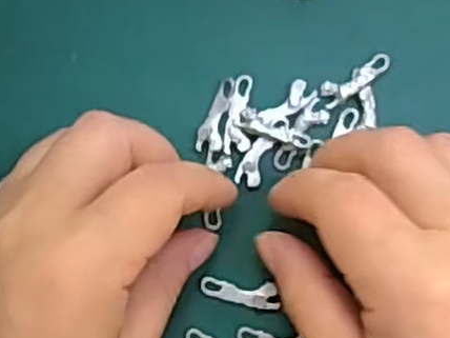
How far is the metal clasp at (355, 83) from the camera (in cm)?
28.3
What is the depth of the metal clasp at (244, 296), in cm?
28.1
